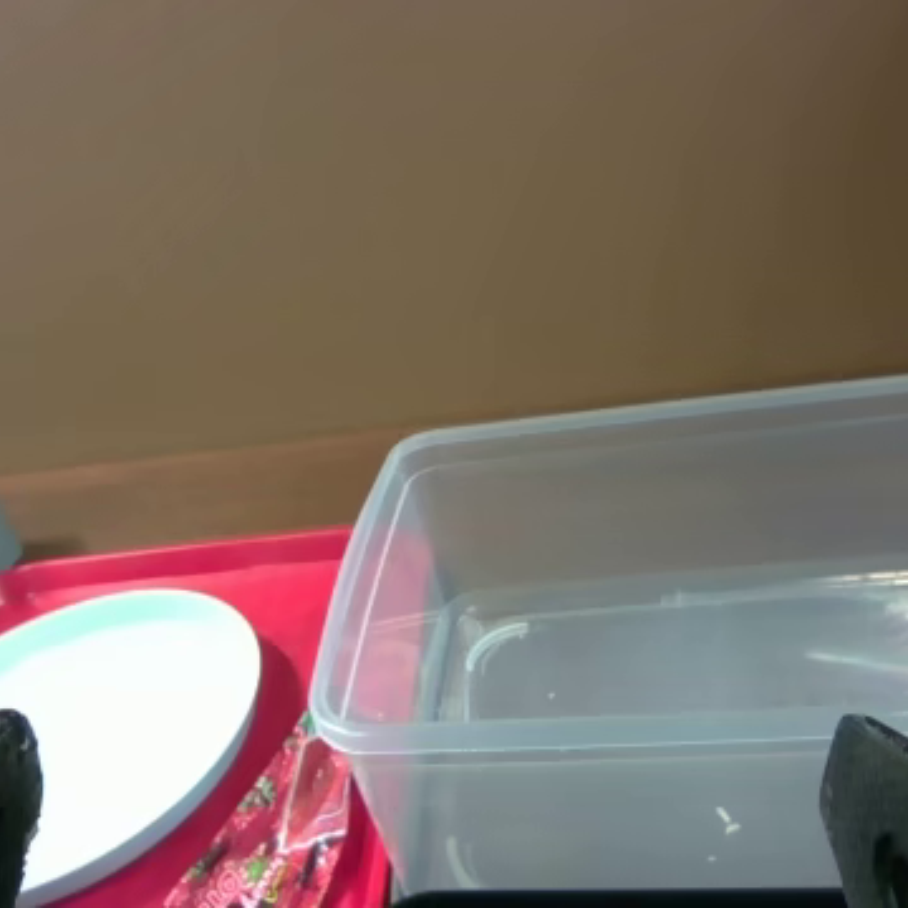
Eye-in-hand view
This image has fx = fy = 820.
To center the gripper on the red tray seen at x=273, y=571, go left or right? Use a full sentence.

From the hand's current position, the red tray seen at x=273, y=571 is to the left.

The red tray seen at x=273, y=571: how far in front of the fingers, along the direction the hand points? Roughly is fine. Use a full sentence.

Looking down the gripper's axis, the fingertips are behind the red tray seen at x=273, y=571 by 33 centimetres.

